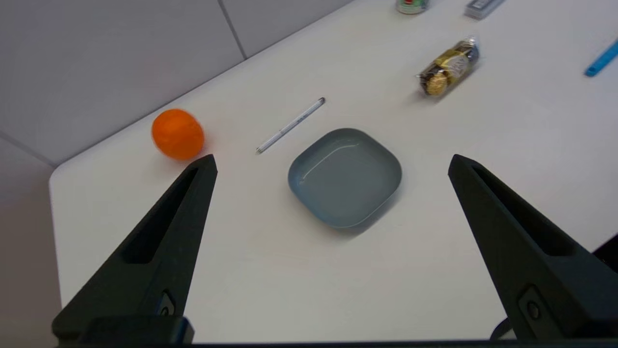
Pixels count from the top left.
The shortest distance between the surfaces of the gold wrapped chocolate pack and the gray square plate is 0.112 meters.
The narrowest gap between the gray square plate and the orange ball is 0.151 meters.
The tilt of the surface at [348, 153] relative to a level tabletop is 4 degrees.
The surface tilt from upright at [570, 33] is 90 degrees.
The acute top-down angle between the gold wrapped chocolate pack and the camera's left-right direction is 39 degrees.
